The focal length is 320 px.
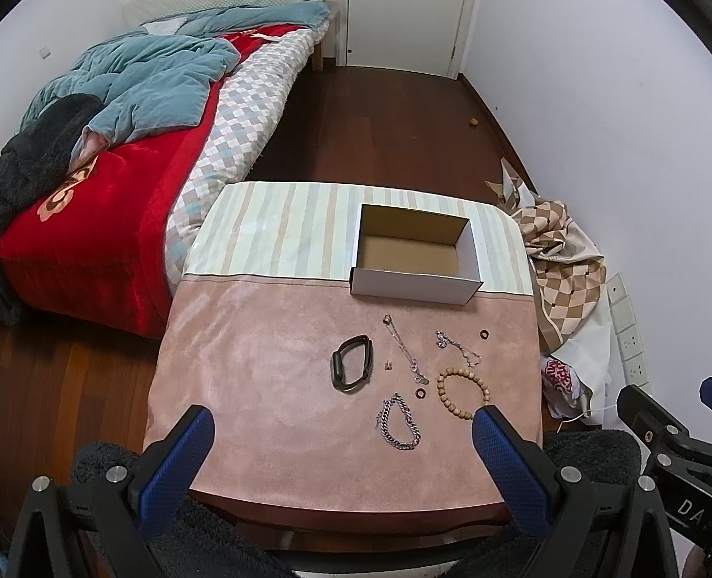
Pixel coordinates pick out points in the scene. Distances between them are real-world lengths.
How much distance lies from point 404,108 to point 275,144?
0.82 m

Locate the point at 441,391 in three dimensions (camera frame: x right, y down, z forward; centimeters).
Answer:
(11.6, 13.6, 39.6)

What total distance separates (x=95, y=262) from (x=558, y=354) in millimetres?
1156

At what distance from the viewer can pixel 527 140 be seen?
1258 mm

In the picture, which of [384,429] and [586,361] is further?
[586,361]

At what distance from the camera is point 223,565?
219 mm

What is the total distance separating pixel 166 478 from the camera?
0.07 meters

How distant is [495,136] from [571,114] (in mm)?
731

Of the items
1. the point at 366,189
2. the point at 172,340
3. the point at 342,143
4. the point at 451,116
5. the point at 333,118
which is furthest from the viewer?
the point at 451,116

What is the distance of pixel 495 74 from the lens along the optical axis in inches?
57.38

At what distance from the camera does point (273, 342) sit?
16.46 inches

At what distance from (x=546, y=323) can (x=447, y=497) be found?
63.2 cm

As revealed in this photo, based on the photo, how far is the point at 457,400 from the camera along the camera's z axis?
1.294 feet

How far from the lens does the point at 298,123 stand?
147.4 centimetres

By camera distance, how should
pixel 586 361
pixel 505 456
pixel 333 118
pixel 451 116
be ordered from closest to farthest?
1. pixel 505 456
2. pixel 586 361
3. pixel 333 118
4. pixel 451 116

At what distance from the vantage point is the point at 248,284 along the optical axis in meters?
0.46

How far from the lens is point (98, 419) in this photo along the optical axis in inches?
27.17

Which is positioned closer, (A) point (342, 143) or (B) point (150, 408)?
(B) point (150, 408)

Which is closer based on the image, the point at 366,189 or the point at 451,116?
the point at 366,189

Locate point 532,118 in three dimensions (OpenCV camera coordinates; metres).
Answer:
(0.851, -0.836, 1.174)

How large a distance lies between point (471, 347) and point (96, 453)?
1.825 feet

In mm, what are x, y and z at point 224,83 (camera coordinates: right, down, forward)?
(-392, -646, 754)

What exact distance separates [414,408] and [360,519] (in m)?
0.16
